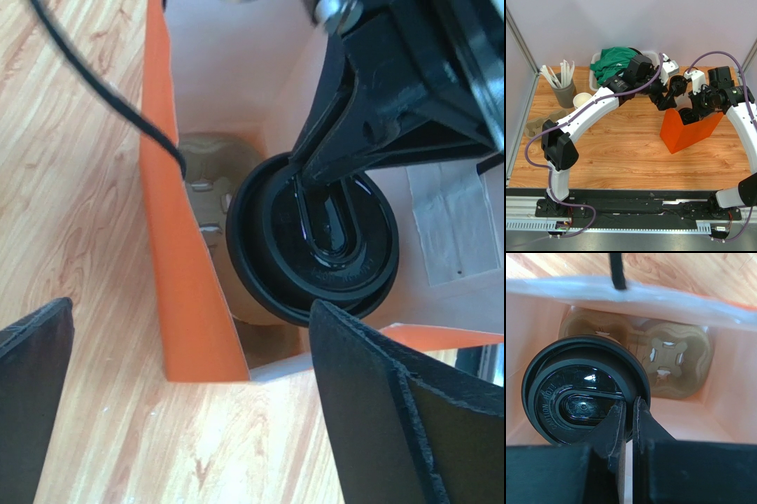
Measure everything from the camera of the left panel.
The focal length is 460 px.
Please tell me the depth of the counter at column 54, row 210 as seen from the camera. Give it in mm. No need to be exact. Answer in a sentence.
I'd say 402mm.

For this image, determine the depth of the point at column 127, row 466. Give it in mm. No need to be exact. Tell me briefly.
Approximately 363mm.

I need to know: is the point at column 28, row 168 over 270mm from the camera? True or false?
True

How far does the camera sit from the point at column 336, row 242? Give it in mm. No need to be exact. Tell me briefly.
Maybe 215mm.

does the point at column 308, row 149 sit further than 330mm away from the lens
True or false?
False

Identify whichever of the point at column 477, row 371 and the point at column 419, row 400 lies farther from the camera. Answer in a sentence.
The point at column 477, row 371 is further away.

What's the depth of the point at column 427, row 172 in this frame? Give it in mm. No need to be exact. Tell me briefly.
Approximately 257mm.

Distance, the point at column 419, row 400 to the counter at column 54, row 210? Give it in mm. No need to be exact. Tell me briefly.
Roughly 389mm in a straight line.

